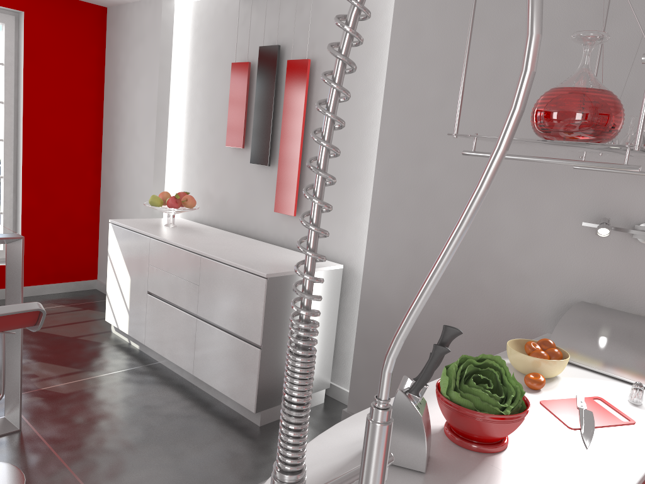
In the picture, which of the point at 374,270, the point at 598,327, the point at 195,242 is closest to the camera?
the point at 598,327

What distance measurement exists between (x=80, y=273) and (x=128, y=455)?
3.00m

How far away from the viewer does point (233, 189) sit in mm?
4205

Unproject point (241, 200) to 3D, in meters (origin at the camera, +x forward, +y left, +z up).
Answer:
(4.14, 0.60, 0.31)

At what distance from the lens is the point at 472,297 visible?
264cm

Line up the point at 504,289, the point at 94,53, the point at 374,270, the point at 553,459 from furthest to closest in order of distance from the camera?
the point at 94,53 → the point at 374,270 → the point at 504,289 → the point at 553,459

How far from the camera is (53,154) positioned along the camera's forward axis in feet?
16.1

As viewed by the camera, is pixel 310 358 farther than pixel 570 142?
No

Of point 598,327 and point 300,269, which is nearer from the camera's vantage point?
point 598,327

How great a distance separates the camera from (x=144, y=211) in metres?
4.72

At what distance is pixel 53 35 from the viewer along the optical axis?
4733mm

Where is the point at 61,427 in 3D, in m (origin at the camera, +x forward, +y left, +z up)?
(2.90, 1.35, -0.96)

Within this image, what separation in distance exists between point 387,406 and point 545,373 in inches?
57.4

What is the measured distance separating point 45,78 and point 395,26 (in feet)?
10.9

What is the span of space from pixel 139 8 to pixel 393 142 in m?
2.91

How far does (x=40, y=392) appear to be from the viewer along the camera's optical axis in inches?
128

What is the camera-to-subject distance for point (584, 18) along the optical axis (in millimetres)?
2232

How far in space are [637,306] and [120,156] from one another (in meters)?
4.24

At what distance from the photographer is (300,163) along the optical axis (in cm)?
363

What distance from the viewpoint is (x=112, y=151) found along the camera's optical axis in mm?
5071

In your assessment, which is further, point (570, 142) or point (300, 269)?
point (300, 269)

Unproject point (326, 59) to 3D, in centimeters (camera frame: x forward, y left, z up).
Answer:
(348, -3, 114)

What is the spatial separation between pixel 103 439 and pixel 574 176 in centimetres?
255
